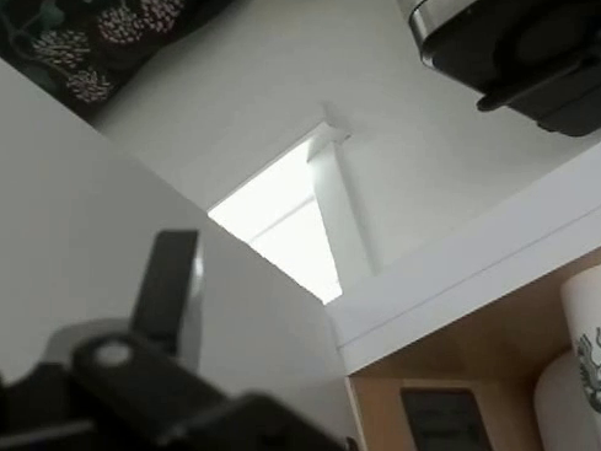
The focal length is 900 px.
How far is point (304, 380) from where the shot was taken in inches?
19.11

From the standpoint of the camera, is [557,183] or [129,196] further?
[557,183]

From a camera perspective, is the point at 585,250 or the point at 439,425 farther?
the point at 439,425

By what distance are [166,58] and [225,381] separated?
1073 mm

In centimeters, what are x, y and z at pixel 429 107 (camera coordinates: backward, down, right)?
(-100.3, -13.2, 14.3)

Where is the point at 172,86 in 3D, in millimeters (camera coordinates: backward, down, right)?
(-1364, -213, -197)

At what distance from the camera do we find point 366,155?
41.77 inches

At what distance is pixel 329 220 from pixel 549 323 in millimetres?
523

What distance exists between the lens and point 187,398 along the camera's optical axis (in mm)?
104

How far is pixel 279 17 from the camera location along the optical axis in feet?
3.969

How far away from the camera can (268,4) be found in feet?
4.032

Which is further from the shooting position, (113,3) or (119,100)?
(119,100)

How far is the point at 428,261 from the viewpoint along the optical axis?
532mm

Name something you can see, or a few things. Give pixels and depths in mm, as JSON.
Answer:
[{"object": "cabinet door", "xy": [21, 219], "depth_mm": 269}]

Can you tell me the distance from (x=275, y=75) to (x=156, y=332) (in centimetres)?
109.4

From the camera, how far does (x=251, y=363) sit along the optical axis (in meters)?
0.415

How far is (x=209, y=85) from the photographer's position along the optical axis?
51.25 inches

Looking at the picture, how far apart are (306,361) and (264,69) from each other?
0.772 metres
